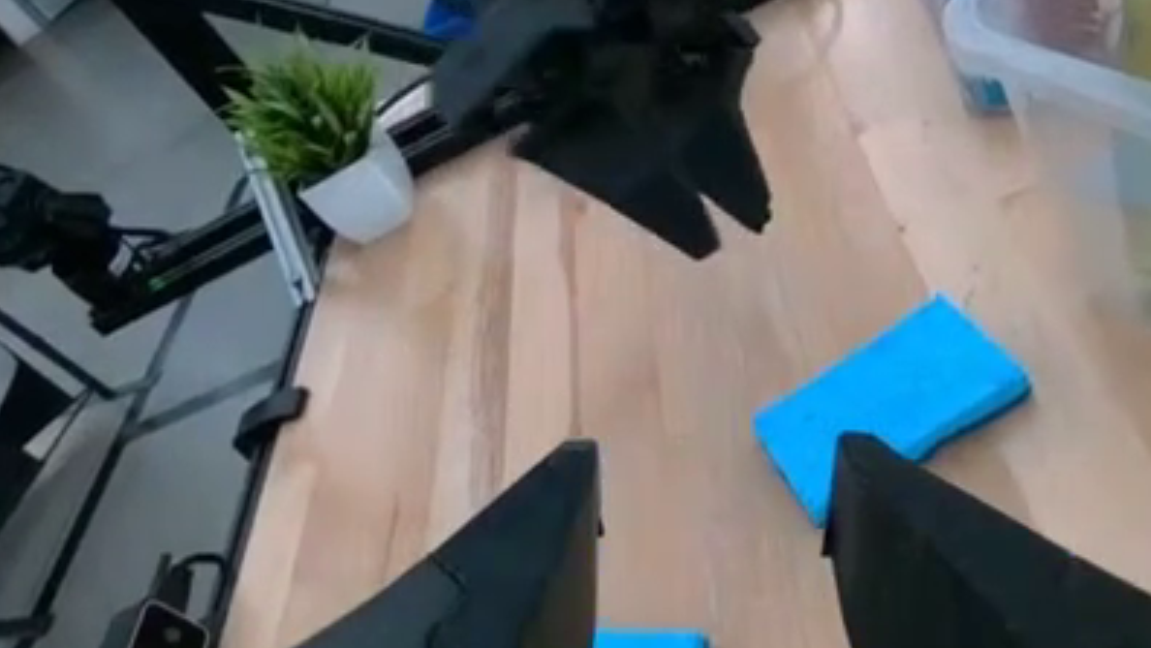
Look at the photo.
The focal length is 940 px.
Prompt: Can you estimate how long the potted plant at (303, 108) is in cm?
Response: 14.9 centimeters

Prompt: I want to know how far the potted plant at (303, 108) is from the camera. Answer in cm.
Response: 67.3 centimeters

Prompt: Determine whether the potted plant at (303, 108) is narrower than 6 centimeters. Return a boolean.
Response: false

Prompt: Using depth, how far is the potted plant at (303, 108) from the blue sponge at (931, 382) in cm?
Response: 48.6 centimeters

